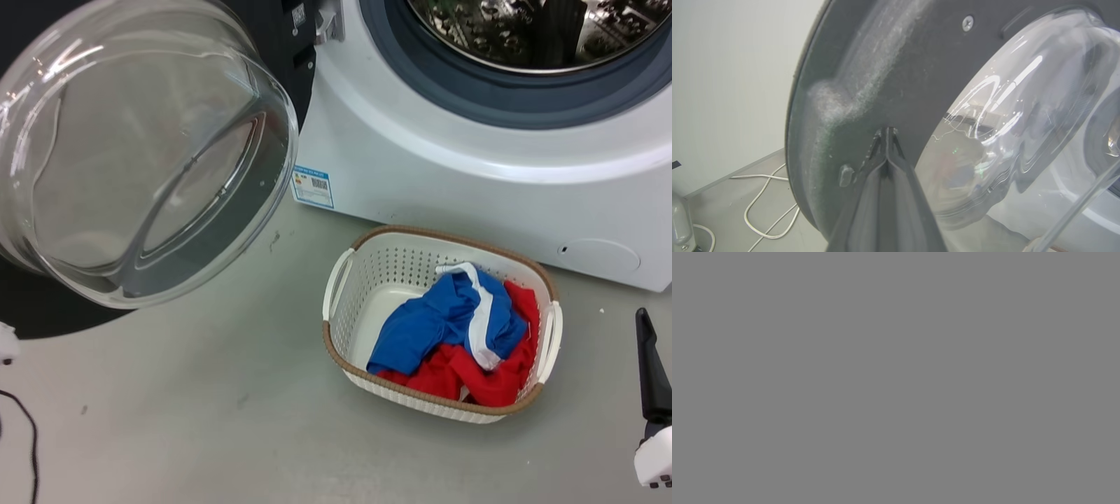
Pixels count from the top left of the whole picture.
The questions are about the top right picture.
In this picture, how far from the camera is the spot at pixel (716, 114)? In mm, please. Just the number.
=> 571
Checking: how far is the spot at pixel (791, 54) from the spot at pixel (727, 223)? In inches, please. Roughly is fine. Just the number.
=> 25
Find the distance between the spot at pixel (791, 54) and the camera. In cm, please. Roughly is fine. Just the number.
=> 65
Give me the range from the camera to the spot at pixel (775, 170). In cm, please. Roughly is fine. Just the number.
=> 75
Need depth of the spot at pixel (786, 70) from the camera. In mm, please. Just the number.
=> 666
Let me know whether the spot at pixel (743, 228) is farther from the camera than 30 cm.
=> yes
